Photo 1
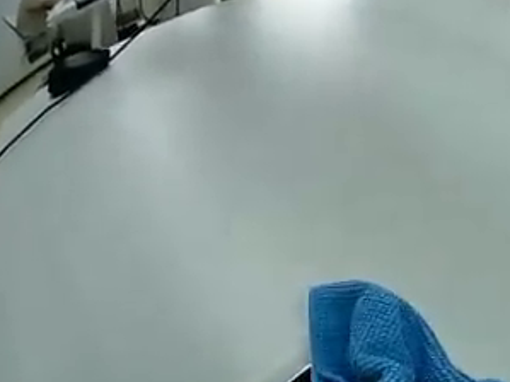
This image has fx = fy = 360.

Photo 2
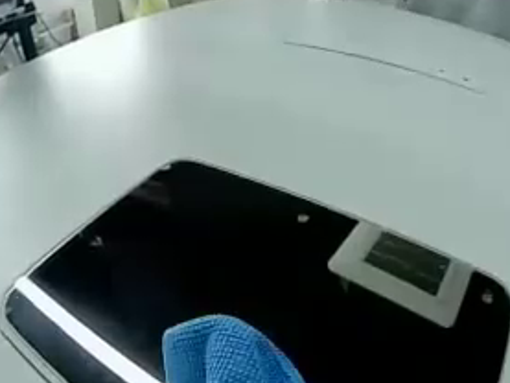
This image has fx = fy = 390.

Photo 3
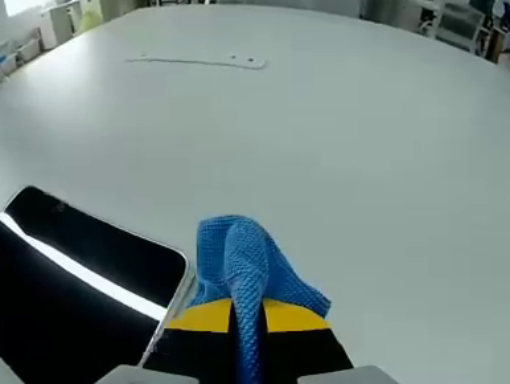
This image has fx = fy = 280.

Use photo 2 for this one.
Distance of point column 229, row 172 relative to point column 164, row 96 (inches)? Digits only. 6.9
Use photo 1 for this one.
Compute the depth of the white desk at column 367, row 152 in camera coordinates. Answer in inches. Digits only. 8.6
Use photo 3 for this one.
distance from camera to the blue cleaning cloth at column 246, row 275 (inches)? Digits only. 4.4
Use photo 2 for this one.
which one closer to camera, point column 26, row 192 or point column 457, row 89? point column 26, row 192
